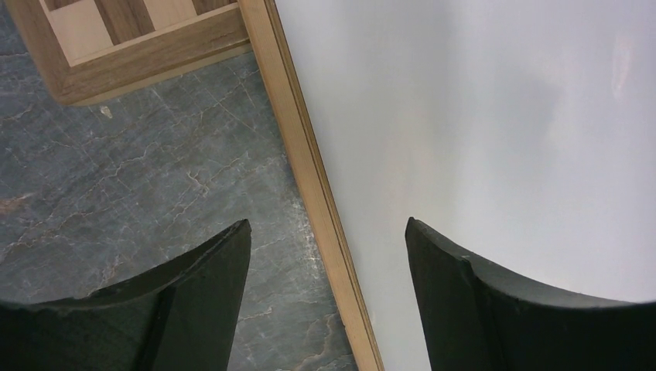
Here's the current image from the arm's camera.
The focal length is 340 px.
I want the one farther from the camera, the surface at [33, 77] or the surface at [194, 326].
Answer: The surface at [33, 77]
How far is the surface at [336, 110] located from the surface at [194, 326]?
Answer: 19.1 cm
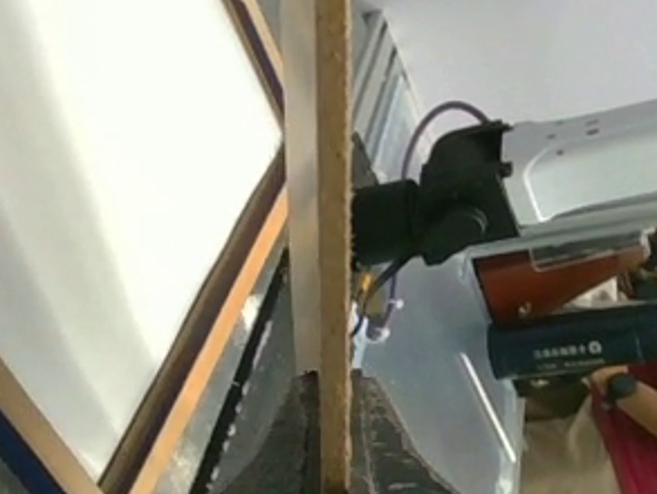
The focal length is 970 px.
I want the one farther from the camera, the surface at [133, 328] or the surface at [332, 483].
Answer: The surface at [133, 328]
How far is the surface at [36, 468] located from the surface at [133, 328]?
Answer: 11.1 cm
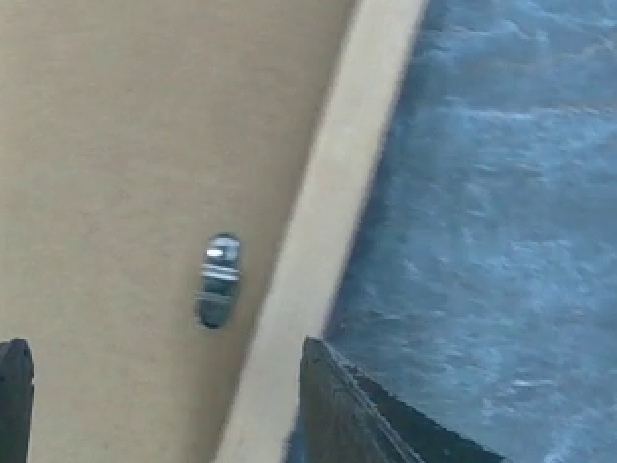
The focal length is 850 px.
How far is the surface at [310, 219] located from the surface at [294, 56]?
Answer: 4.5 cm
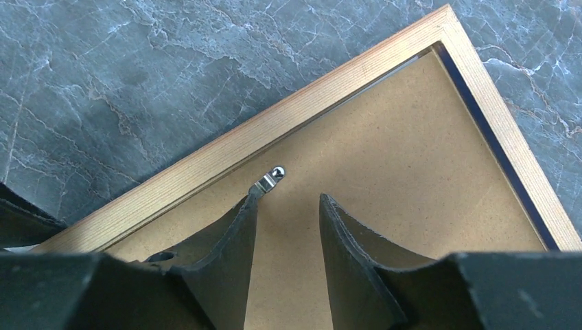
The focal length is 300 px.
How far is the surface at [502, 113] located from the surface at [275, 64]?
Answer: 13.0 cm
